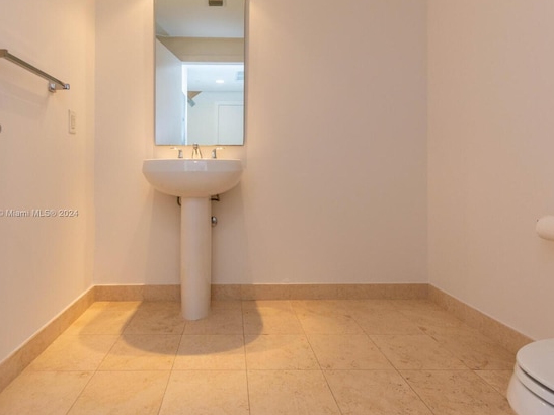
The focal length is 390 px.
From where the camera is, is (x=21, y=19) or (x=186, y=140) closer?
(x=21, y=19)

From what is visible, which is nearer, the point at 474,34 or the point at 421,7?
the point at 474,34

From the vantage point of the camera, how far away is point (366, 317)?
6.88 ft

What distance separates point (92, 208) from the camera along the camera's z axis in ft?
7.40

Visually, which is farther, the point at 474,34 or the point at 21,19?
the point at 474,34

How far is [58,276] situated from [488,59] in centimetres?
229

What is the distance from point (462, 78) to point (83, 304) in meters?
2.38

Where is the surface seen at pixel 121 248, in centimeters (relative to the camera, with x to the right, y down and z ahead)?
(-94, 25, 229)

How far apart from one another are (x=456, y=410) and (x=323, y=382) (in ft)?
1.44

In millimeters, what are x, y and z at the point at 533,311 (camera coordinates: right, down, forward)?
(1025, 416, 1547)

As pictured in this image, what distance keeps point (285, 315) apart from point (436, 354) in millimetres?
795

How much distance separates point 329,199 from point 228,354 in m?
1.16

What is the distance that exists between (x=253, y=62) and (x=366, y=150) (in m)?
0.87

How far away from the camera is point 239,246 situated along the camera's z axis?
236 centimetres

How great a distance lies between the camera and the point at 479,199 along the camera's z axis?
6.25 feet

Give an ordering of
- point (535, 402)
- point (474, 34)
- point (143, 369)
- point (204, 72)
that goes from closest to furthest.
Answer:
point (535, 402)
point (143, 369)
point (474, 34)
point (204, 72)

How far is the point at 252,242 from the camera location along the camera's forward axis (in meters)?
2.36

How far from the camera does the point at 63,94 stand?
1.87m

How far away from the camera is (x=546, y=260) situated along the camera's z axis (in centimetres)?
149

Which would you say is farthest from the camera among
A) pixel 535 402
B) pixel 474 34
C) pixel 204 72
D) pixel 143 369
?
pixel 204 72

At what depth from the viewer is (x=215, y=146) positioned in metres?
2.33

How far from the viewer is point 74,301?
199 centimetres

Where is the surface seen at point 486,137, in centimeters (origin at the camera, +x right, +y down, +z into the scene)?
(100, -33, 185)
